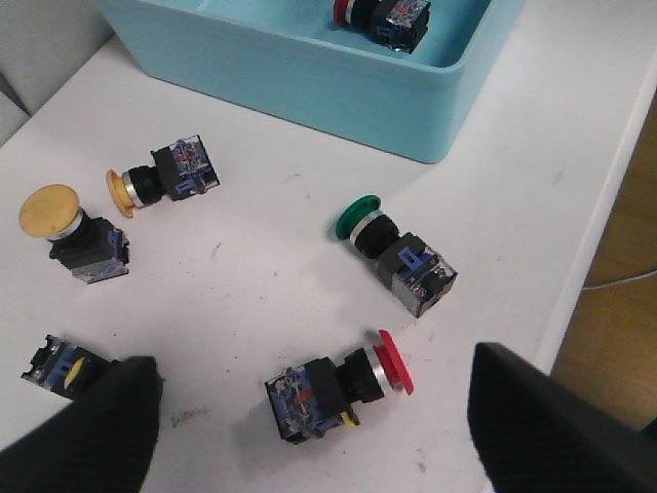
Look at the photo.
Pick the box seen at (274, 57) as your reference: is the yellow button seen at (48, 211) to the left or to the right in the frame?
left
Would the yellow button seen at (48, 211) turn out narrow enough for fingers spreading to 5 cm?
yes
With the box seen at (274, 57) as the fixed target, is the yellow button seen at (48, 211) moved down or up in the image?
up
